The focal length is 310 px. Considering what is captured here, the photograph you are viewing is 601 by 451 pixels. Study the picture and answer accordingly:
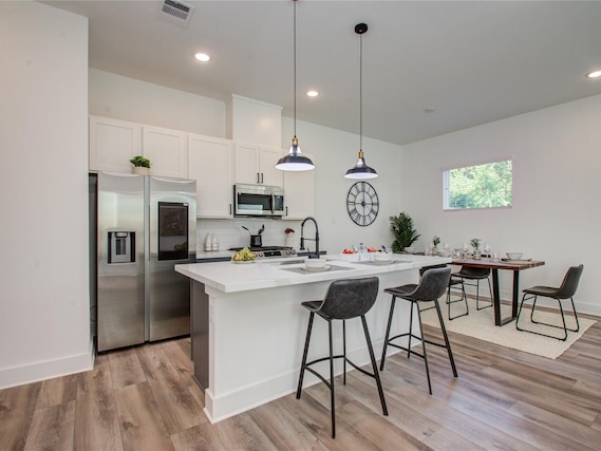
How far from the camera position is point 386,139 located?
6463 millimetres

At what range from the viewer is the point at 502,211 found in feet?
17.0

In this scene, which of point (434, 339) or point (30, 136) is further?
point (434, 339)

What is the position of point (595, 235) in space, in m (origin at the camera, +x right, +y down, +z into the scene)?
(4.06, 0.13, 4.26)

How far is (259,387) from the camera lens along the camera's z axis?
2.17m

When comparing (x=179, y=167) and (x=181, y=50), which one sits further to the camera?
(x=179, y=167)

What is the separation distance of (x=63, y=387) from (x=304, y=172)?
12.2ft

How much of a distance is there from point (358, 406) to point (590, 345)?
277cm

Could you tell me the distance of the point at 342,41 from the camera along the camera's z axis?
3.01 m

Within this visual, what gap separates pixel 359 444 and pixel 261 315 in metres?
0.96

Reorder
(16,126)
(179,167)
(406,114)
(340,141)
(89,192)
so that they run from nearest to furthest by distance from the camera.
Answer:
(16,126), (89,192), (179,167), (406,114), (340,141)

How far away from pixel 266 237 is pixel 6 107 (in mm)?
3139

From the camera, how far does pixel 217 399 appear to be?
1.99 meters

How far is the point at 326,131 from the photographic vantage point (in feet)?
18.6

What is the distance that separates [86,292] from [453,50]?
4.12 m

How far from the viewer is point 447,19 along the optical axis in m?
2.69

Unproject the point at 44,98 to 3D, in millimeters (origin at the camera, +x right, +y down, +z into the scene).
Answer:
(-2055, -1020, 2550)

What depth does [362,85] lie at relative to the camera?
3.94 metres

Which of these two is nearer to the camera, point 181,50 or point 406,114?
point 181,50

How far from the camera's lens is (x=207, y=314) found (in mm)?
2231

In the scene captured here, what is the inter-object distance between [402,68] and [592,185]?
3.22 metres

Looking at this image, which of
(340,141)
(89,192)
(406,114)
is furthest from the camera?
(340,141)

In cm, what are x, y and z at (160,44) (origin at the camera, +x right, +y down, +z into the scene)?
(-137, -177, 309)
